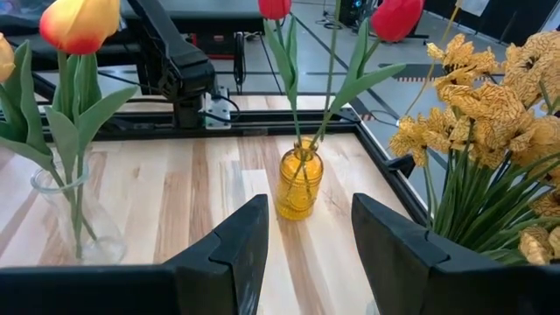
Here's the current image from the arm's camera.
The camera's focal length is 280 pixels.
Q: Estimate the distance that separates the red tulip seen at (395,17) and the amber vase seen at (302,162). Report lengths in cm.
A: 22.1 cm
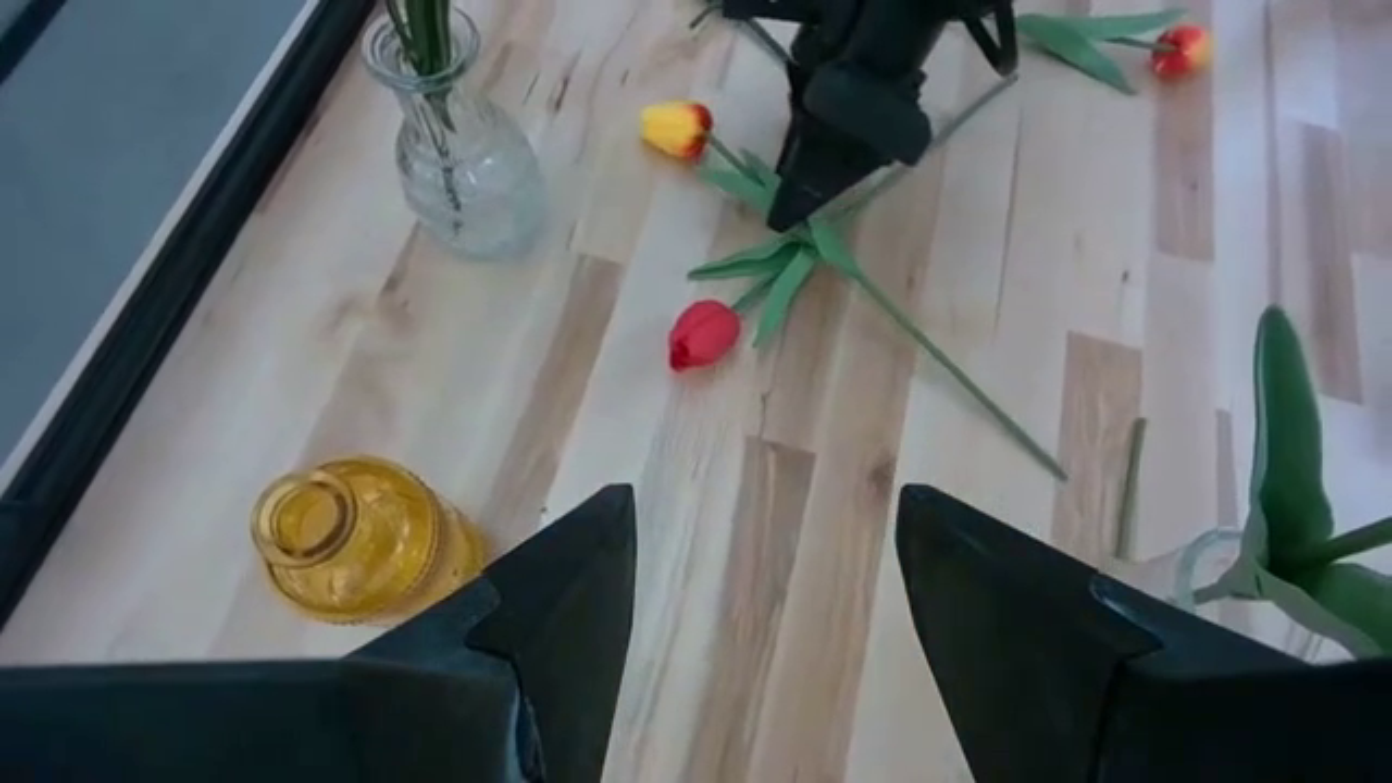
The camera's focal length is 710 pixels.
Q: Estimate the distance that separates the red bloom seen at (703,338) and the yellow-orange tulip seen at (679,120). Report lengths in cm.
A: 15.7 cm
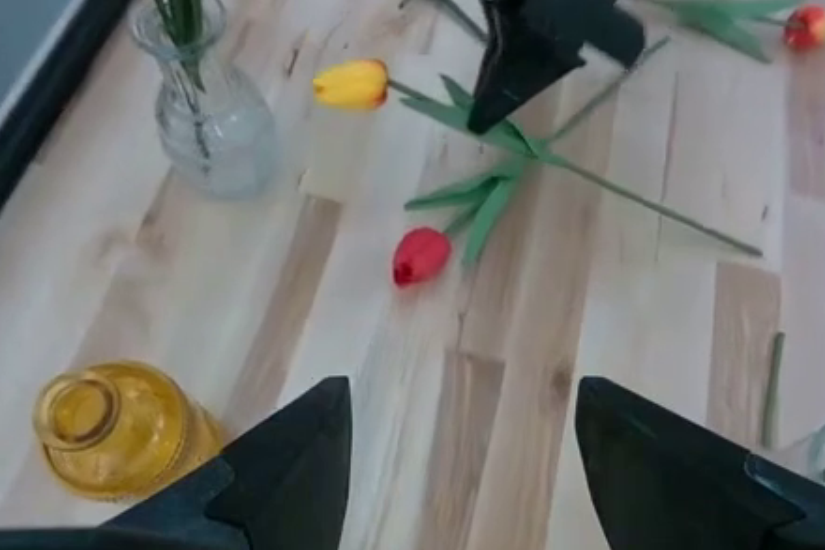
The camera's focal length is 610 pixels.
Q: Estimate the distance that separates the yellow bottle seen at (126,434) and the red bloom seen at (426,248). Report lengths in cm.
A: 20.5 cm
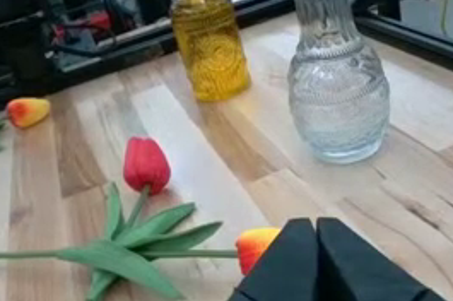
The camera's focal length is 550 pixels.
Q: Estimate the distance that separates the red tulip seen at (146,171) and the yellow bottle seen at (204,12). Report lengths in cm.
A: 19.1 cm
